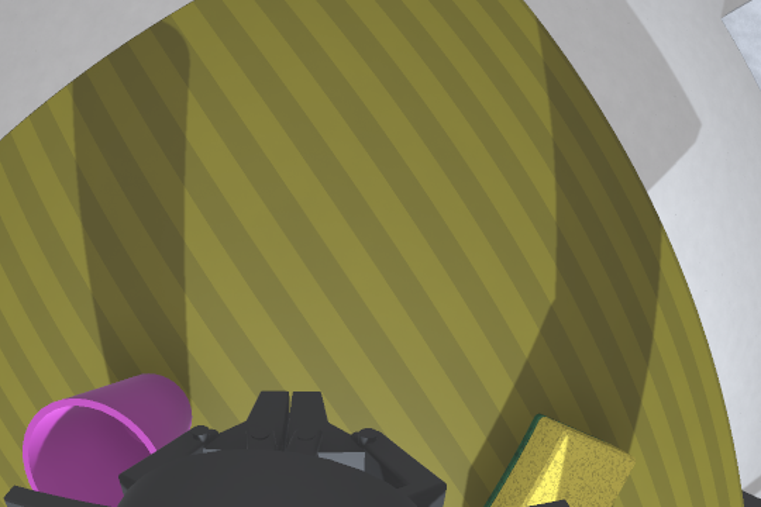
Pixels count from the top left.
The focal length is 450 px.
Question: From the fingertips, how far forward (along the gripper axis) is the cup?
Answer: roughly 6.1 centimeters

Question: From the fingertips, how far forward (along the gripper axis) is the spot at (x=176, y=227)?
Answer: roughly 12.1 centimeters

Question: From the fingertips, how far forward (along the gripper axis) is the spot at (x=471, y=124)?
Answer: roughly 14.6 centimeters

Question: What's the left-right and up-down distance between where the gripper is pointing and the cup?
Answer: left: 10.7 centimeters and down: 6.6 centimeters

Question: With depth held fixed, what translation aligns the gripper with the spot at (x=471, y=124)?
Answer: right: 9.9 centimeters and up: 9.8 centimeters

Question: Is the target, the spot at (x=176, y=227), left or right of where the fingers are?
Answer: left

Question: Up or down from the gripper's aim in the wrist cam: how far to the spot at (x=176, y=227)?
Answer: up: 3.8 centimeters

